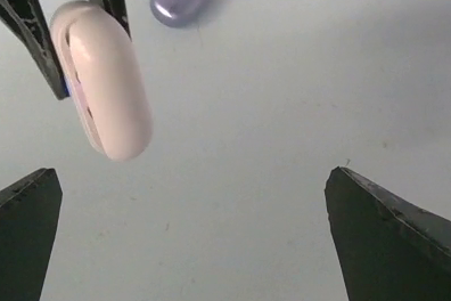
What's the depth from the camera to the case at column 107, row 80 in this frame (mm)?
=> That's 180 mm.
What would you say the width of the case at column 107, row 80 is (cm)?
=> 2.8 cm, roughly.
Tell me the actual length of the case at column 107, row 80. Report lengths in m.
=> It's 0.064 m long.
